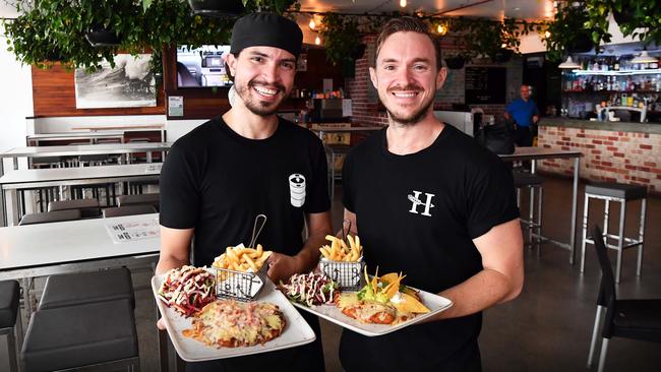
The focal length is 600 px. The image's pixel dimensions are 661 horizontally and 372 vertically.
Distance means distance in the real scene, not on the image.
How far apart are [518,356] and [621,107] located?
854 cm

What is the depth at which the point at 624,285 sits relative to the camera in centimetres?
499

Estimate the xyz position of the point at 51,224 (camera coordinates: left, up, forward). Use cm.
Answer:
(156, -21, 334)

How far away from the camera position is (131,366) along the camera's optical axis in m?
2.40

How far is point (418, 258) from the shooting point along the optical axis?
173cm

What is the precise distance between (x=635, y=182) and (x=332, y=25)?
229 inches

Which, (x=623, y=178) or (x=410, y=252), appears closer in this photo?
(x=410, y=252)

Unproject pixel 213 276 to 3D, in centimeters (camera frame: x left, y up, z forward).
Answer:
(32, -25, 165)

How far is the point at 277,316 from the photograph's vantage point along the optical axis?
149 cm

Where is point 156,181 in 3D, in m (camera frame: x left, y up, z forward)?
(1.64, 0.04, 5.63)

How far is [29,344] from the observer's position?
90.2 inches

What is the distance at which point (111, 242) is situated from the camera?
2.93 meters

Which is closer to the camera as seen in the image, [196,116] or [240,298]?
[240,298]

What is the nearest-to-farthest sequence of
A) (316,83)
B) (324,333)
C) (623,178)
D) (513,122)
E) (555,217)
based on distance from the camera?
(324,333), (555,217), (623,178), (513,122), (316,83)

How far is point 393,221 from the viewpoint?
68.9 inches

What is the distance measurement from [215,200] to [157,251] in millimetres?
1048

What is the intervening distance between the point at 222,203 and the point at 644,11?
3.27 m

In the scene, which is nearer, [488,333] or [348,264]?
[348,264]

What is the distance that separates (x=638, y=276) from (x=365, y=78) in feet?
26.1

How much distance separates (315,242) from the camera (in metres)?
2.02

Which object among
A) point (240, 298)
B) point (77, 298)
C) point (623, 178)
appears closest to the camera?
point (240, 298)

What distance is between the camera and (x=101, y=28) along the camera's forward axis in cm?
516

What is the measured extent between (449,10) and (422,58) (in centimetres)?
1027
